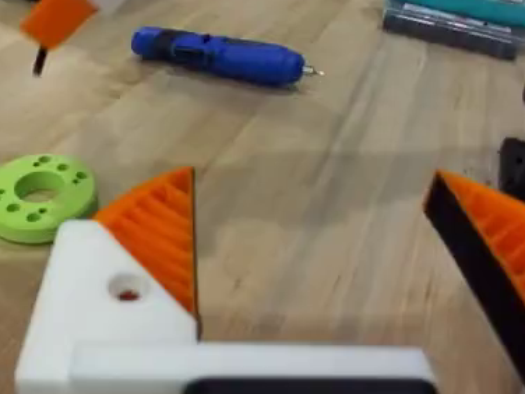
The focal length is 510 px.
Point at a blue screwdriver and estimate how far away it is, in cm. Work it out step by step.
Pixel: (261, 63)
Opposite edges: (132, 45), (320, 72)
Apparent size = sqrt((320 - 132)^2 + (72 - 45)^2) = 190 px
Real size: about 23.5 cm
Depth = focal length * real size / apparent size = 510 * 23.5 / 190 = 63.1 cm
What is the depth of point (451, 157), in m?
0.514
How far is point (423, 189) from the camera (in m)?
0.468
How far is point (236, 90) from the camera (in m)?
0.590
